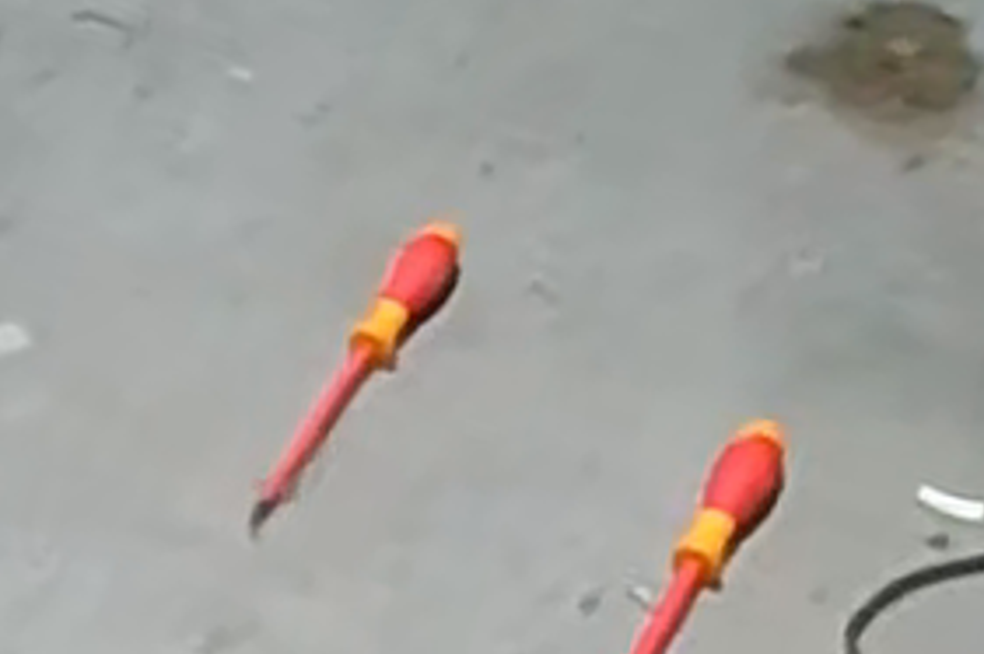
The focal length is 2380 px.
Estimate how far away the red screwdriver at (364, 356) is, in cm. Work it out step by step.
Opposite edges: (454, 228), (252, 528)
Physical size across the view: about 20.2 cm
Size in the image = sqrt((454 - 252)^2 + (528 - 228)^2) = 362 px
Distance = focal length * physical size / size in the image = 2380 * 20.2 / 362 = 132.8 cm
